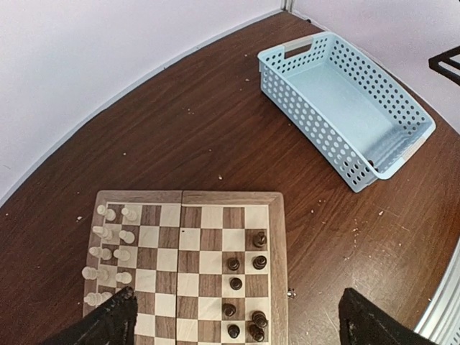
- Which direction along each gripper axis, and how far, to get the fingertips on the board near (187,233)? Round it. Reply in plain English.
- You'd move 3 inches left, 4 inches down and 8 inches forward.
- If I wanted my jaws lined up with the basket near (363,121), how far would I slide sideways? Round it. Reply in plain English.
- Looks like 10 inches right.
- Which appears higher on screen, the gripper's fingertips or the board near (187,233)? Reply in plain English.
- In the camera image, the board near (187,233) appears higher than the gripper's fingertips.
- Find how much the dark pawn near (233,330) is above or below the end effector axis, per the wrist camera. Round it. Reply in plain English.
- 7 inches down in the wrist view.
